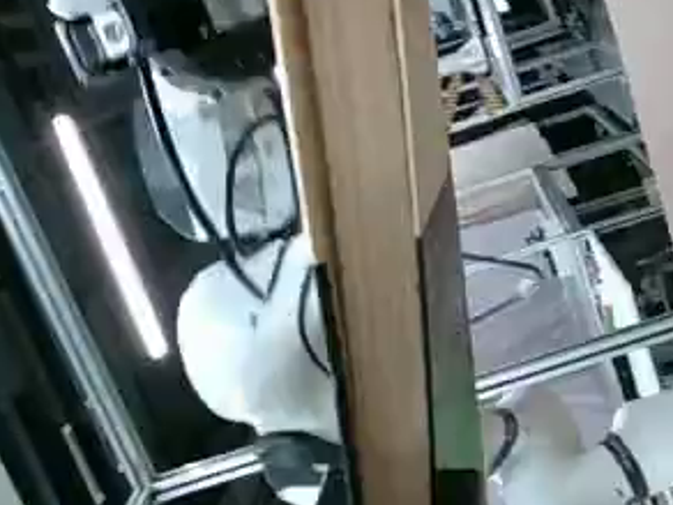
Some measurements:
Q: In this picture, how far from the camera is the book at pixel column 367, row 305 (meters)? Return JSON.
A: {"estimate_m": 0.127}
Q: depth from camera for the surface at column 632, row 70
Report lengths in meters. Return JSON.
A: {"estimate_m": 1.524}
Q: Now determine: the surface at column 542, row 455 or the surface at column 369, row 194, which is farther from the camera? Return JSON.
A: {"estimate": "surface at column 542, row 455"}
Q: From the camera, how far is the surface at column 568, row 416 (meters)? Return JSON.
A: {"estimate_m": 1.113}
